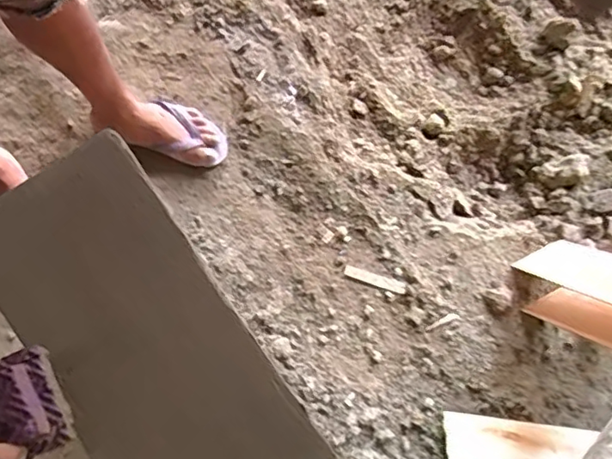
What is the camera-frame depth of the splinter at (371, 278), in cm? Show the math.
Opposite edges: (343, 269), (406, 291)
Actual size across the view ~ 13.0 cm
Size in pixels = sqrt((406 - 343)**2 + (291 - 269)**2) = 67 px
Focal length ~ 560 px
Distance = focal length * actual size / size in pixels = 560 * 13.0 / 67 = 108.7 cm
